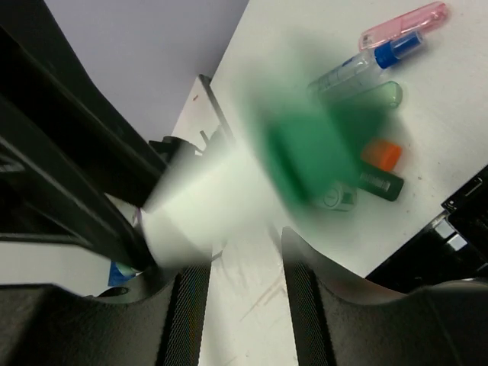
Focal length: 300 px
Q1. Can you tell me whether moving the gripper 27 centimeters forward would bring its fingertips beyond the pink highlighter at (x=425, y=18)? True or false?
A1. true

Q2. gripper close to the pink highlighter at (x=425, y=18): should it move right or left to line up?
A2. right

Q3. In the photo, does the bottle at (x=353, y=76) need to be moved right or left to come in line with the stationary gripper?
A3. left

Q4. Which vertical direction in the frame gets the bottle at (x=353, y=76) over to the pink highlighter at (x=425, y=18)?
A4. up

